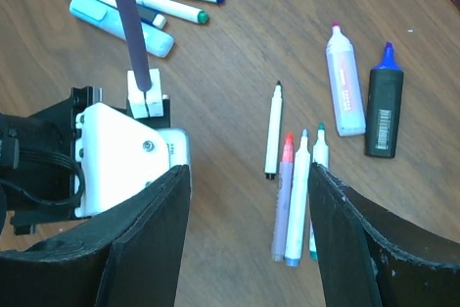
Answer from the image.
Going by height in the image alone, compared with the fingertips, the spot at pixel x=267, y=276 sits lower.
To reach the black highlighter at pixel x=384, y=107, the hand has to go right.
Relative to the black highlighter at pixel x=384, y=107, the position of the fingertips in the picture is lower.
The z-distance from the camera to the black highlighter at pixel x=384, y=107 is 12 inches.
